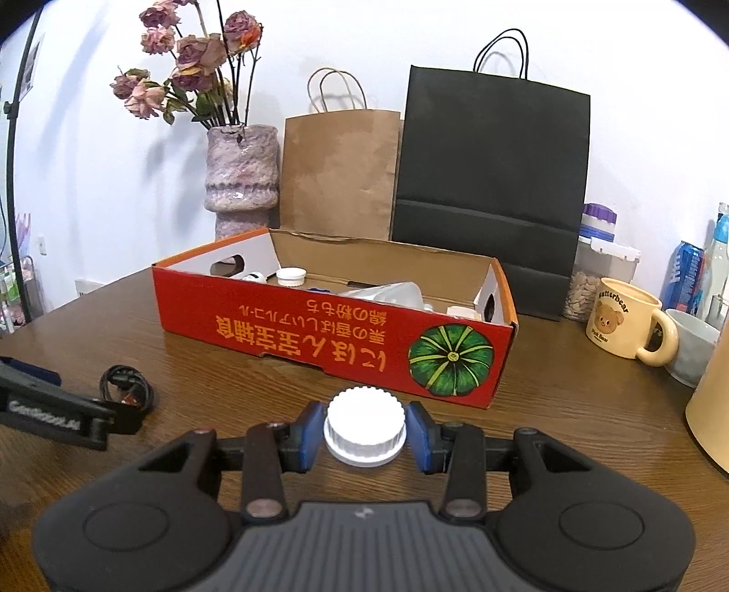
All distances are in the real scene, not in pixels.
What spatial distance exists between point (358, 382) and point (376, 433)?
12.8 centimetres

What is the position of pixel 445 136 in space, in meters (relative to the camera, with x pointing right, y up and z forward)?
(0.105, 0.253, 0.386)

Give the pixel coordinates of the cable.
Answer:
(128, 383)

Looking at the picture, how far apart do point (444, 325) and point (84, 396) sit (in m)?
0.220

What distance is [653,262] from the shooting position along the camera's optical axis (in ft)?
1.444

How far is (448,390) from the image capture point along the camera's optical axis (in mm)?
243

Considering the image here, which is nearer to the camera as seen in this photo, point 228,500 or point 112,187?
point 228,500

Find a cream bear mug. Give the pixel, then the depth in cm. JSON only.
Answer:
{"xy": [631, 324], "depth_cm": 31.7}

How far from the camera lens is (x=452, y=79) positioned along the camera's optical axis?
352mm

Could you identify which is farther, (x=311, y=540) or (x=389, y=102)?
(x=389, y=102)

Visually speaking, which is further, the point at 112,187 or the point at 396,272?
the point at 112,187

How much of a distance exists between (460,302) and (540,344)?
0.127 meters

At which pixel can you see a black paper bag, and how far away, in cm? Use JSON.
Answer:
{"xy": [492, 182], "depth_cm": 39.0}

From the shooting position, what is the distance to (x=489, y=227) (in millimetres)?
414

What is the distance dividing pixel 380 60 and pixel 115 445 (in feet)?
2.082

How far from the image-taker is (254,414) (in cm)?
22.1

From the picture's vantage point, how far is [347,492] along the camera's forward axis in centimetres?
17.0

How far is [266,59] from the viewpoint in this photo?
487 mm

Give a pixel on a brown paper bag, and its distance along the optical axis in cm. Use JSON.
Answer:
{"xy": [342, 169], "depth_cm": 48.3}

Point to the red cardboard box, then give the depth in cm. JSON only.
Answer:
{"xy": [328, 337], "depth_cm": 25.4}

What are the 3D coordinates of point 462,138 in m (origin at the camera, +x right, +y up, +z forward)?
(0.127, 0.250, 0.380)

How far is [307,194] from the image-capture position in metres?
0.519

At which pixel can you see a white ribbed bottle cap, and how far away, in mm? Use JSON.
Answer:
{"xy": [365, 424], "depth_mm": 141}
